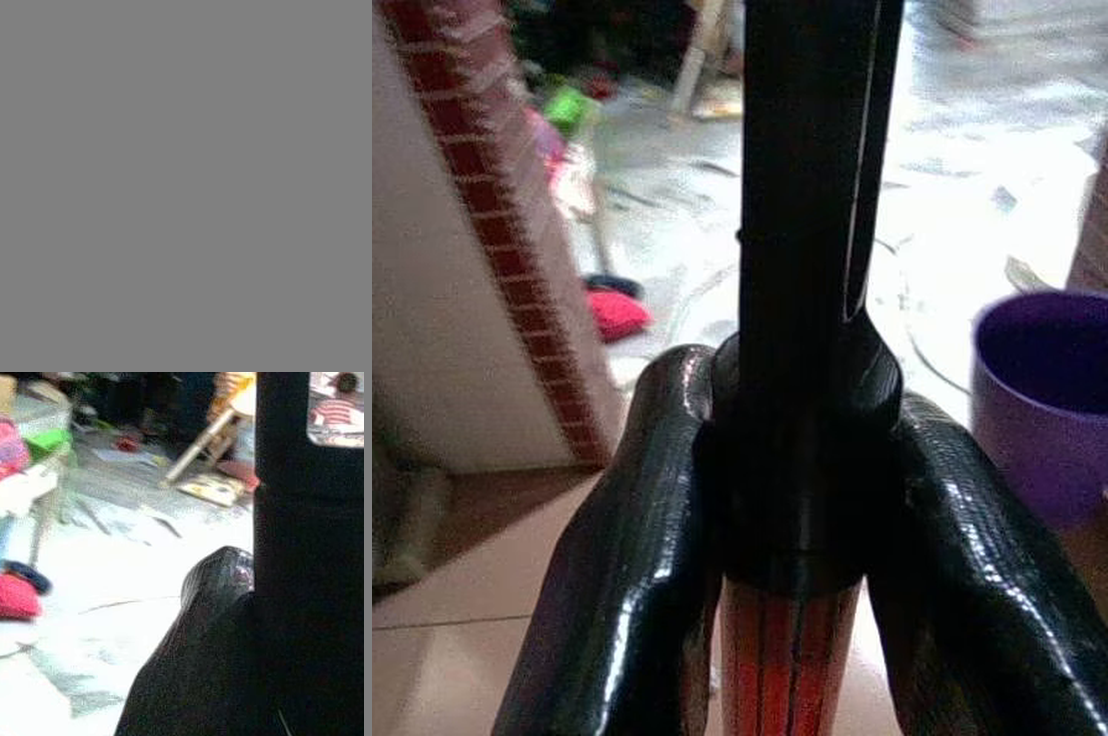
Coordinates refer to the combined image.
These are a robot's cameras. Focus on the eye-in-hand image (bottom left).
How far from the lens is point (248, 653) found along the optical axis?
0.06m

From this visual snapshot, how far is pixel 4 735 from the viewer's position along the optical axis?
1168mm

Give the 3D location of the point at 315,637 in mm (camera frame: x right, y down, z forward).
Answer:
(17, 10, 61)

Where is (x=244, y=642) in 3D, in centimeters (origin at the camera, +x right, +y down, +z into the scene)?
(0.8, 1.1, 6.4)

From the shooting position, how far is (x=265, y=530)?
63 mm

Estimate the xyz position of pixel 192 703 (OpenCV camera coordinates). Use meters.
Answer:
(0.001, 0.017, 0.059)

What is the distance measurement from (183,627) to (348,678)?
0.073 feet

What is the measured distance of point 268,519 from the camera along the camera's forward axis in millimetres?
62

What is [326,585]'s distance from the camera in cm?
5.9

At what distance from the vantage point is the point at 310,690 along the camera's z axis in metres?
0.06

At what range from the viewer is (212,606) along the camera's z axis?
0.07m

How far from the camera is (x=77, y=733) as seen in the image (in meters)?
1.20

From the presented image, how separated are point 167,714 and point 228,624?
13 mm

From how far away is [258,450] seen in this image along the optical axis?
0.06 meters

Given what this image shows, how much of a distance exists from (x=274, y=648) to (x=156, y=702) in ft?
0.05
